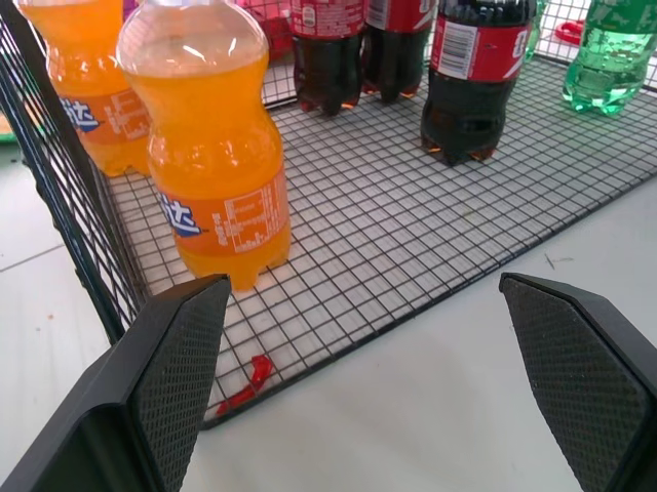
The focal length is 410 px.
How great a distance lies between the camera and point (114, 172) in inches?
11.61

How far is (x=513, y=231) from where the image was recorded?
24.9 cm

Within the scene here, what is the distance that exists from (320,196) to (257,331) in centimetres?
11.3

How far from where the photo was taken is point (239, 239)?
0.194 metres

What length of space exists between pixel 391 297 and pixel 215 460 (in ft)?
0.370

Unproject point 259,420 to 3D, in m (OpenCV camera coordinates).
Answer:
(-0.028, 0.073, 0.171)

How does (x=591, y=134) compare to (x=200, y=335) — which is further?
(x=591, y=134)

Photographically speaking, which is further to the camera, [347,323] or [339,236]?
[339,236]

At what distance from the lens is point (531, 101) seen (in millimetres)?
383

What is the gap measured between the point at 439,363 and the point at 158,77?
166 millimetres

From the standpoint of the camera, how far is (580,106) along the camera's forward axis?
356 millimetres

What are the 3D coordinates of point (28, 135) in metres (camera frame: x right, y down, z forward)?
(-0.076, -0.029, 0.102)

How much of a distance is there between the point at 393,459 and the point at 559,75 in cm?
44.2

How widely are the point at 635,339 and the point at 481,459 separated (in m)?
0.111

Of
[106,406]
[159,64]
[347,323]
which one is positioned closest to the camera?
[106,406]

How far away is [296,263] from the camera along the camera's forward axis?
236 mm

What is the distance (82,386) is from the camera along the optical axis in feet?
0.201

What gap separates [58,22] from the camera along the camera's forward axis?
8.93 inches

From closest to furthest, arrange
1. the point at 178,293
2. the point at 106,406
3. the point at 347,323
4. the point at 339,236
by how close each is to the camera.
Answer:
the point at 106,406, the point at 178,293, the point at 347,323, the point at 339,236

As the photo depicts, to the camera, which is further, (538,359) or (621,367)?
(538,359)

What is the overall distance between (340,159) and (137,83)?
18.5cm

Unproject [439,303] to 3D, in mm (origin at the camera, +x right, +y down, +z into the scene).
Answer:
(60, 29, 212)

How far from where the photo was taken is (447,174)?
0.295 meters
